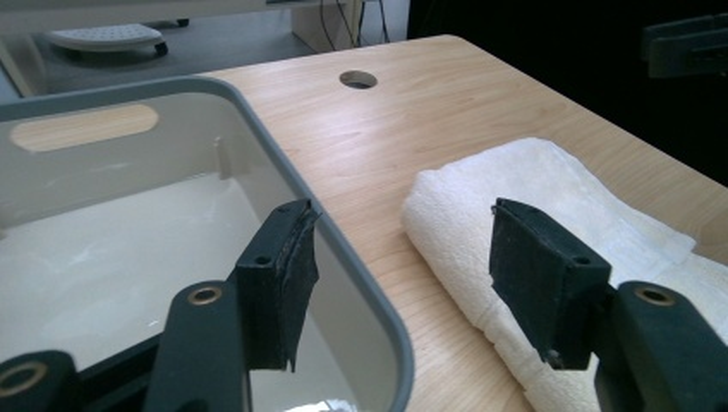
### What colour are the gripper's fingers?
Black

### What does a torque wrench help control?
How tightly a fastener is turned

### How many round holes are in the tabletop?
There is one round hole in the tabletop.

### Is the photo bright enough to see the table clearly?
Yes, bright enough

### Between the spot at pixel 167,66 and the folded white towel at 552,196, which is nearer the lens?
the folded white towel at 552,196

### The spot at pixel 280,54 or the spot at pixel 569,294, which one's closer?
the spot at pixel 569,294

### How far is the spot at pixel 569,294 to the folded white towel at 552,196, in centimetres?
roughly 24.5 centimetres

